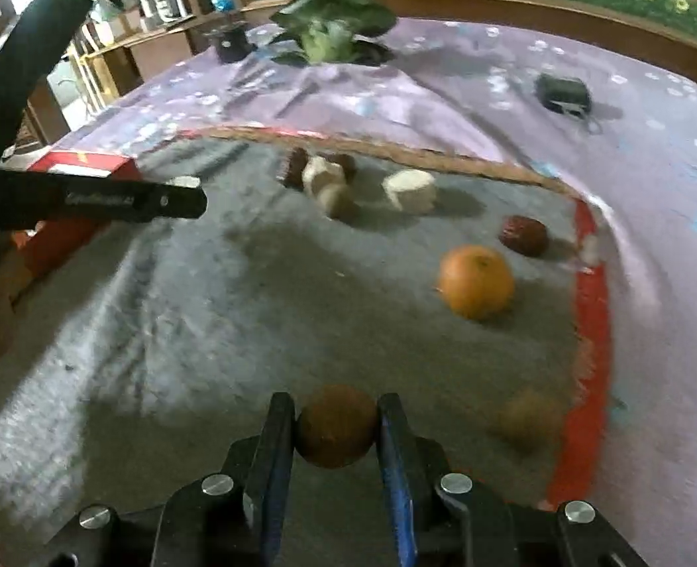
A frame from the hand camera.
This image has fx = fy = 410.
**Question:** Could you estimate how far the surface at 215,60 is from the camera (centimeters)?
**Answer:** roughly 60.9 centimeters

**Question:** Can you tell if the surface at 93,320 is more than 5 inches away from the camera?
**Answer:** yep

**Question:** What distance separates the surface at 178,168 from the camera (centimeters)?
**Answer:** roughly 32.3 centimeters

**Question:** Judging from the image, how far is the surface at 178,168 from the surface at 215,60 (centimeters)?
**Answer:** roughly 41.5 centimeters

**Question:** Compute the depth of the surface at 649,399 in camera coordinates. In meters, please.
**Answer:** roughly 0.139 meters

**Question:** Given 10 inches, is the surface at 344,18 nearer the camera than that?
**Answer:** nope

